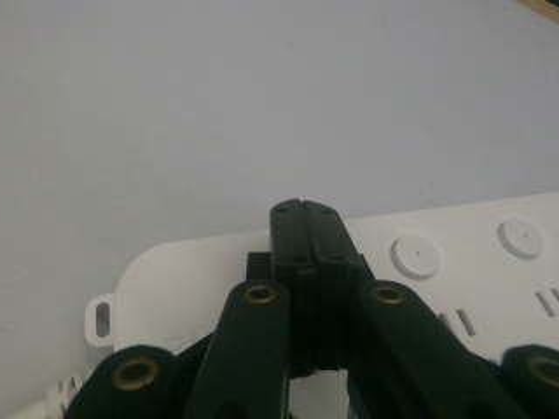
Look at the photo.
farther item, the power strip seen at (498,269) vs point (189,93): point (189,93)
farther item, point (301,156) vs point (414,91): point (414,91)
farther item, point (205,295) vs point (147,137): point (147,137)
farther item, point (310,152) vs point (135,210): point (310,152)
